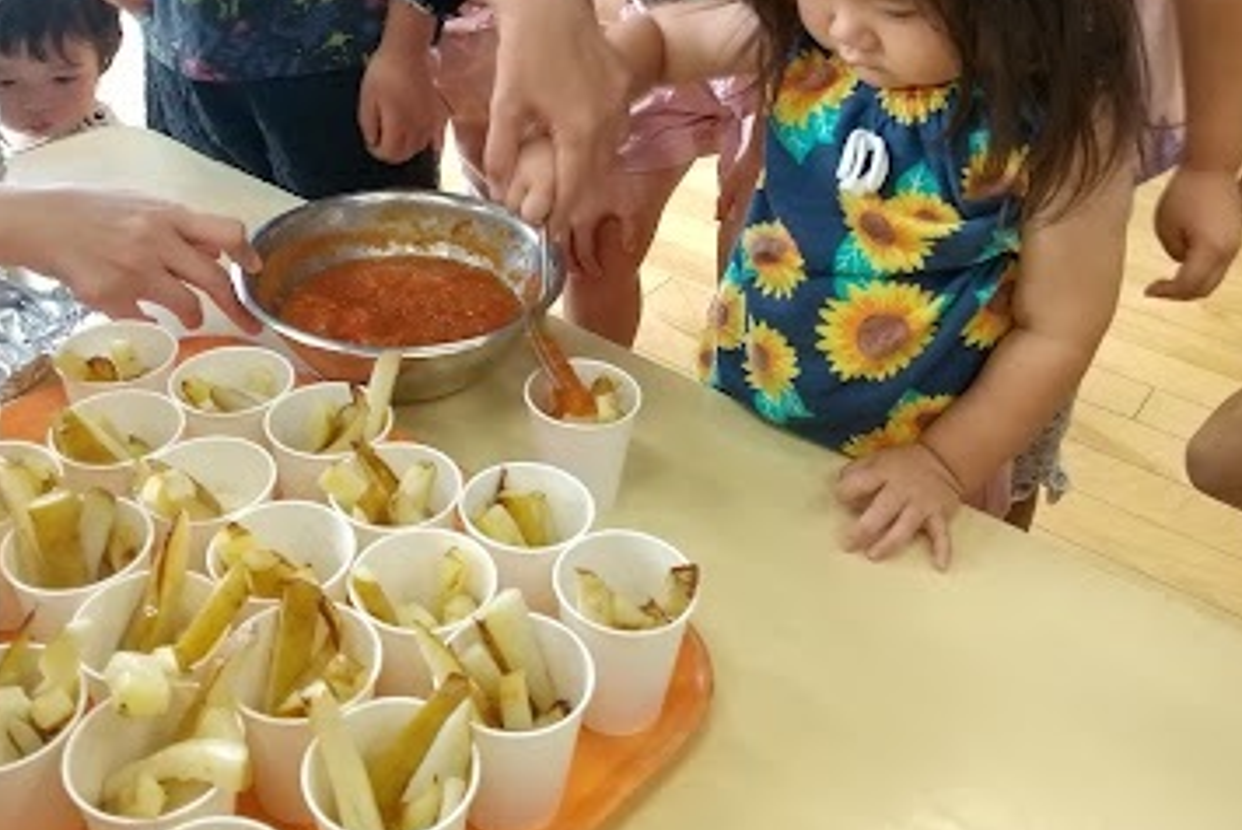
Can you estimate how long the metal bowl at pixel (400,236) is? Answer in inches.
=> Best guess, 6.9 in.
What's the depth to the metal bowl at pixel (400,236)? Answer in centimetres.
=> That's 109.3 cm.
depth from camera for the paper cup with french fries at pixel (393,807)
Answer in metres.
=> 0.729 m.
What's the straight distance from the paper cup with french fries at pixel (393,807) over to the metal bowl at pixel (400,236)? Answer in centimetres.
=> Best guess: 42.8 cm.
